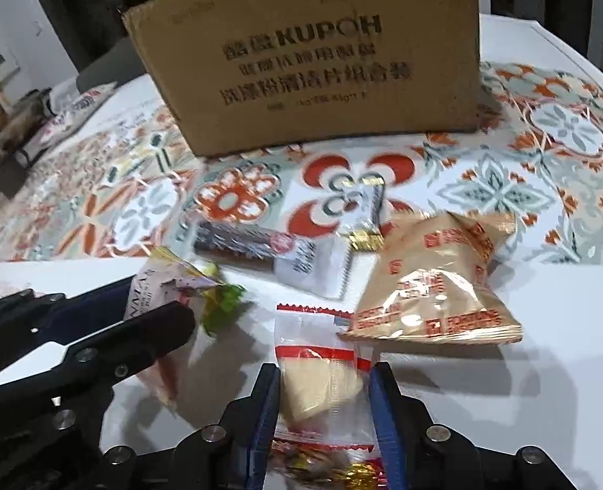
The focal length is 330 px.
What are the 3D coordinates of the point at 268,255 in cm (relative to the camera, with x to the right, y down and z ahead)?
(-1.7, 0.6, 17.0)

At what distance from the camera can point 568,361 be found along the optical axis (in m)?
0.106

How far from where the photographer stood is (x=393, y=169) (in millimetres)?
209

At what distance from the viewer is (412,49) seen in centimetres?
17.0

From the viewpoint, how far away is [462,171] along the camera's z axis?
19.3cm

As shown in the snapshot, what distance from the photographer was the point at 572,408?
0.093 m

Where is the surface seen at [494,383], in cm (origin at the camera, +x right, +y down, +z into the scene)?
(8.3, 5.8, 11.3)

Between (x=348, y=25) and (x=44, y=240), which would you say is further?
(x=44, y=240)

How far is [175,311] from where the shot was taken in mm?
115

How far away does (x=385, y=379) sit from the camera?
98 millimetres

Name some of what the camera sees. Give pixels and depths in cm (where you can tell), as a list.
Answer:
- round white table (585, 396): 9.3 cm
- clear red-striped pastry packet (320, 374)

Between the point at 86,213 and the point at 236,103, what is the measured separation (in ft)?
0.719

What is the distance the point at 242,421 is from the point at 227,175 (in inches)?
8.24

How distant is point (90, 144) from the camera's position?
0.481 meters

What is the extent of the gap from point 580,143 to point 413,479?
0.902ft

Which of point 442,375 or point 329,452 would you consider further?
point 442,375

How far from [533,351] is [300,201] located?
161mm

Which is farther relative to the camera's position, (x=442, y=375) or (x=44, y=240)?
(x=44, y=240)
